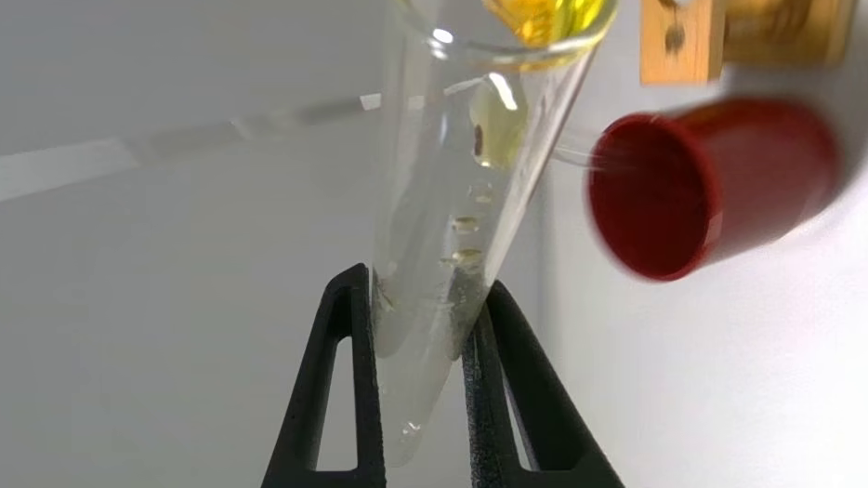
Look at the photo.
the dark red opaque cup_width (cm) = 6.9
